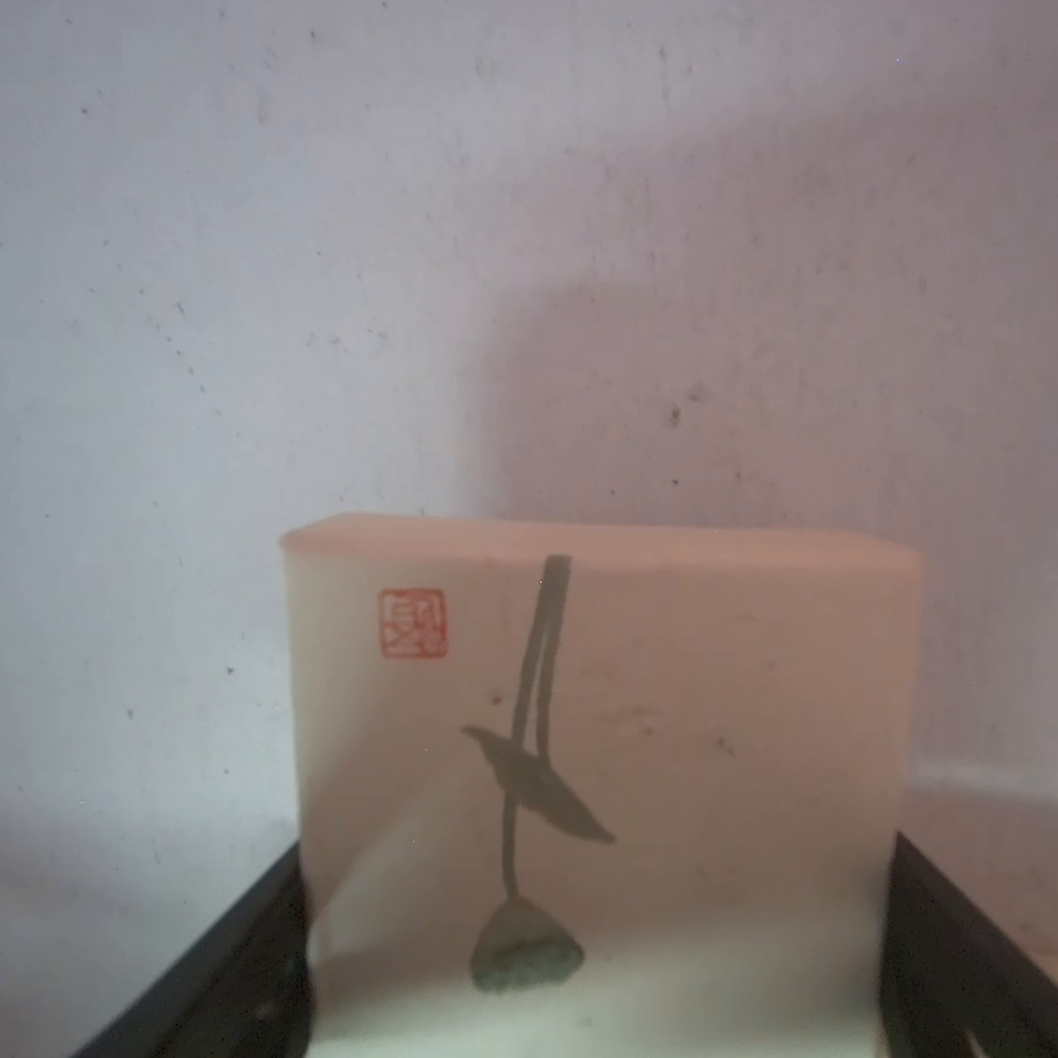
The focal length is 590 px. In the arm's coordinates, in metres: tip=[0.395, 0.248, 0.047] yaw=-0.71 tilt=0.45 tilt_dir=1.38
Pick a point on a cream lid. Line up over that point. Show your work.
Cream lid: at (601, 733)
Spot straight below the gripper: (603, 866)
Offset right in the picture ≈ 0.005 m
Offset up in the picture ≈ 0.029 m
Picture right, in the arm's axes = (cos(yaw), sin(yaw)) = (cos(-0.71), sin(-0.71)) = (0.758, -0.652)
Picture up, in the arm's axes = (-sin(yaw), cos(yaw)) = (0.652, 0.758)
Move = offset right * picture right + offset up * picture up = 0.005 * (0.758, -0.652) + 0.029 * (0.652, 0.758) = (0.023, 0.019) m
Goal = tip + move = (0.395, 0.248) + (0.023, 0.019) = (0.418, 0.267) m
Length of the move = sqrt(0.023^2 + 0.019^2) = 0.030 m
Lined up already (within 0.02 m)? 0.030 >= 0.02, so no
